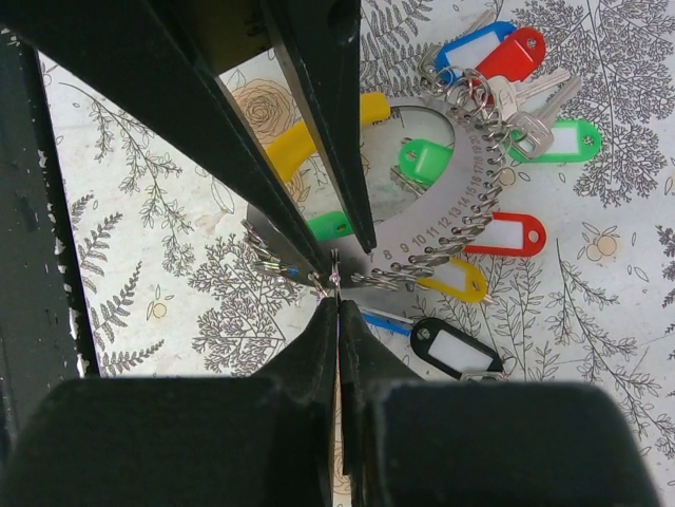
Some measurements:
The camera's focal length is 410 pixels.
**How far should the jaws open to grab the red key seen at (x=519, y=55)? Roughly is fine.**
2 cm

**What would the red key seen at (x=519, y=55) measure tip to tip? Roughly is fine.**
3 cm

